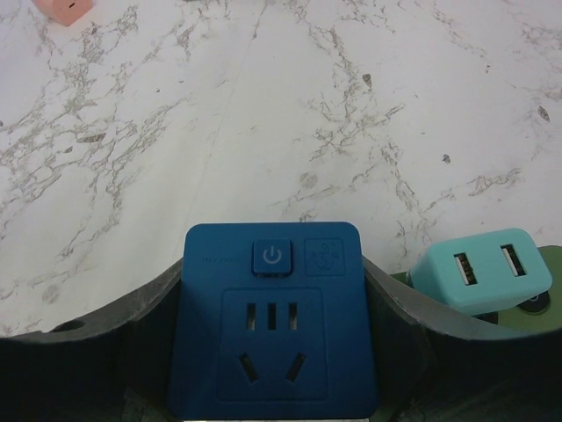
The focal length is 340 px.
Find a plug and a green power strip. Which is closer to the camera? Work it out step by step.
Plug: pixel (272, 345), depth ≈ 10.0 cm
Green power strip: pixel (515, 318), depth ≈ 17.1 cm
Compare the depths: 10.0 < 17.1
Closer: plug
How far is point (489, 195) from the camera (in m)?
0.221
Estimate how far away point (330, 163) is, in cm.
24.9
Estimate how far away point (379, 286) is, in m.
0.102
